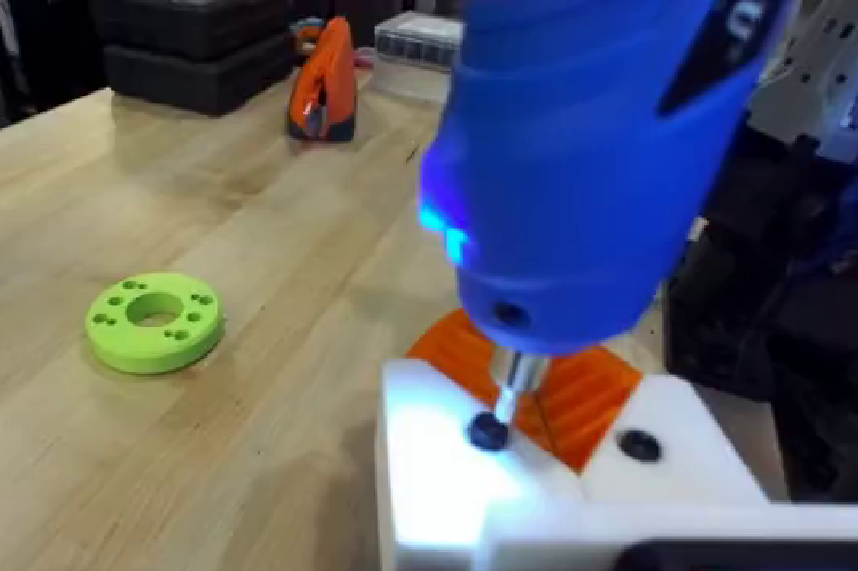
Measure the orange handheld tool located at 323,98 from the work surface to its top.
9.8 centimetres

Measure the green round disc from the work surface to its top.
2.1 centimetres

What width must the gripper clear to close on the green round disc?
8.3 centimetres

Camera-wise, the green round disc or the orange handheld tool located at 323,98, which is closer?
The green round disc

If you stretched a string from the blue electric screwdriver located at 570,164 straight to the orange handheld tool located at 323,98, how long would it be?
60.6 centimetres

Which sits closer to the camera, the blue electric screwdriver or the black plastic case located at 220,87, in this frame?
The blue electric screwdriver

